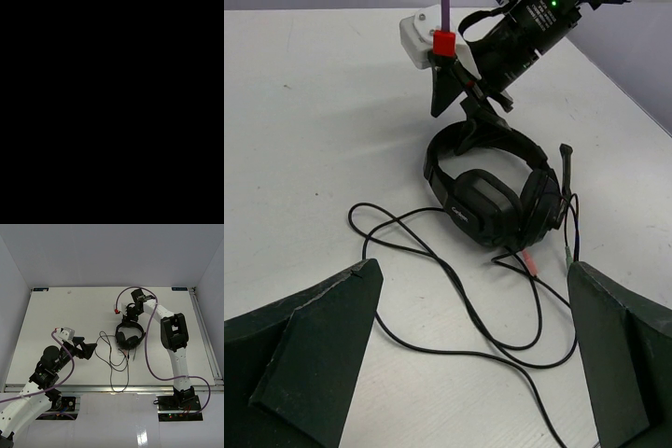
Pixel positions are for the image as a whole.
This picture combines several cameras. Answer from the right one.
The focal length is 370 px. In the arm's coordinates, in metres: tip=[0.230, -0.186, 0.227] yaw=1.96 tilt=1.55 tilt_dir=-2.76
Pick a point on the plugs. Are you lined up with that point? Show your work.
Plugs: pixel (530, 266)
Going straight down, the gripper lands at: (400, 393)
Offset right in the image ≈ 0.125 m
Offset up in the image ≈ 0.144 m
Image right, in the arm's axes = (cos(yaw), sin(yaw)) = (cos(1.96), sin(1.96)) = (-0.379, 0.925)
Image up, in the arm's axes = (-sin(yaw), cos(yaw)) = (-0.925, -0.379)
Move = offset right × image right + offset up × image up = 0.125 × (-0.379, 0.925) + 0.144 × (-0.925, -0.379) = (-0.181, 0.061) m
Target = tip + move = (0.230, -0.186) + (-0.181, 0.061) = (0.049, -0.125) m
Distance to move = √((-0.181)² + 0.061²) = 0.191 m
Lined up (within 0.02 m)? 0.191 ≥ 0.02, so no
